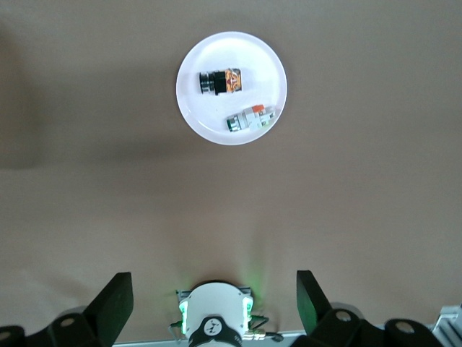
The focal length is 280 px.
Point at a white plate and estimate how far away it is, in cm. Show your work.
Location: (227, 50)
Edge pixels: (231, 32), (231, 144)
Size in pixels = 144 − 32 = 112 px
Physical size ≈ 18.2 cm
Depth = focal length × physical size / size in pixels = 280 × 18.2 / 112 = 45.5 cm
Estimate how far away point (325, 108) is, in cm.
49.7
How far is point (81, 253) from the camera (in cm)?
63.4
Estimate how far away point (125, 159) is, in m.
0.530
